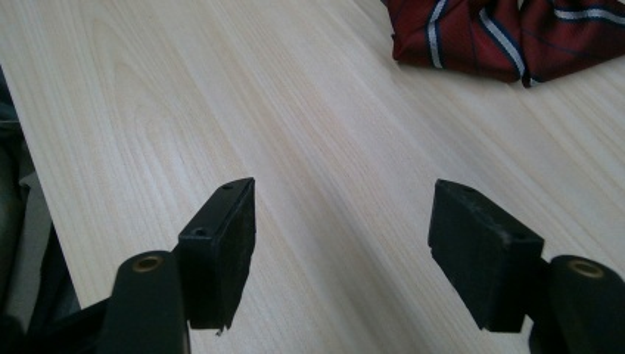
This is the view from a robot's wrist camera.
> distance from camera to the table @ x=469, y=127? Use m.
The depth is 0.170 m.
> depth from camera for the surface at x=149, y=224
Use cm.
I'd say 17.1 cm.
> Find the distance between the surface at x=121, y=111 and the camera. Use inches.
Around 7.6 in.
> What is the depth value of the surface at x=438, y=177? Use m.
Its depth is about 0.164 m.
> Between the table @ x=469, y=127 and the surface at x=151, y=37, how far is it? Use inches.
Around 8.0 in.
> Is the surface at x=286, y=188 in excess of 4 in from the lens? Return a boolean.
true
